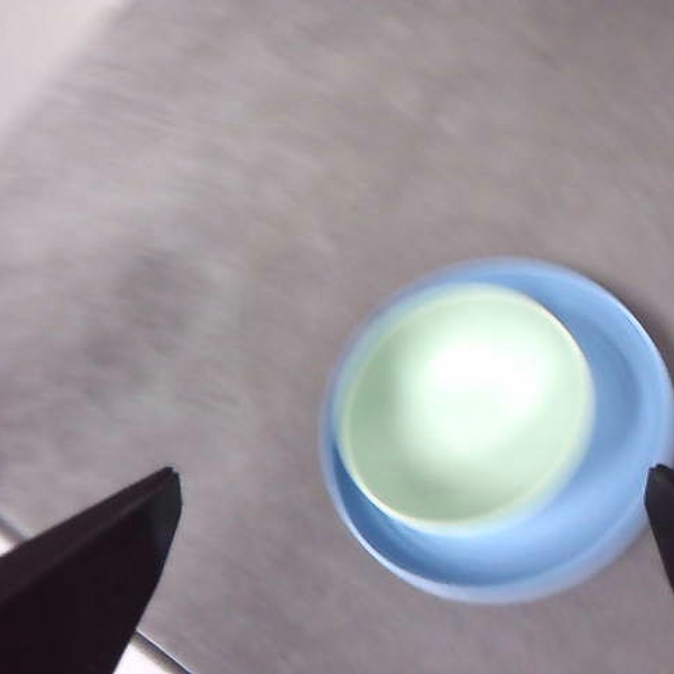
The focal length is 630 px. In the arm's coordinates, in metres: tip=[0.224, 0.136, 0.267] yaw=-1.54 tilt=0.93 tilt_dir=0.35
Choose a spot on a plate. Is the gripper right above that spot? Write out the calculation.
Plate: at (626, 479)
Where the gripper would land: (594, 608)
Error right in the image ≈ 0.026 m
Error up in the image ≈ 0.062 m
Image right, in the arm's axes = (cos(yaw), sin(yaw)) = (cos(-1.54), sin(-1.54)) = (0.031, -1.000)
Image up, in the arm's axes = (-sin(yaw), cos(yaw)) = (1.000, 0.031)
Move = error right × image right + error up × image up = 0.026 × (0.031, -1.000) + 0.062 × (1.000, 0.031) = (0.063, -0.024) m
Target = tip + move = (0.224, 0.136) + (0.063, -0.024) = (0.287, 0.112) m
Length of the move = √(0.063² + (-0.024)²) = 0.067 m
Lined up (within 0.02 m)? 0.067 ≥ 0.02, so no
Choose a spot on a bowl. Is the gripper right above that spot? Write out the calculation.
Bowl: at (465, 402)
Where the gripper would land: (594, 608)
Error right in the image ≈ -0.060 m
Error up in the image ≈ 0.116 m
Image right, in the arm's axes = (cos(yaw), sin(yaw)) = (cos(-1.54), sin(-1.54)) = (0.031, -1.000)
Image up, in the arm's axes = (-sin(yaw), cos(yaw)) = (1.000, 0.031)
Move = error right × image right + error up × image up = -0.060 × (0.031, -1.000) + 0.116 × (1.000, 0.031) = (0.114, 0.064) m
Target = tip + move = (0.224, 0.136) + (0.114, 0.064) = (0.338, 0.200) m
Length of the move = √(0.114² + 0.064²) = 0.131 m
Lined up (within 0.02 m)? 0.131 ≥ 0.02, so no
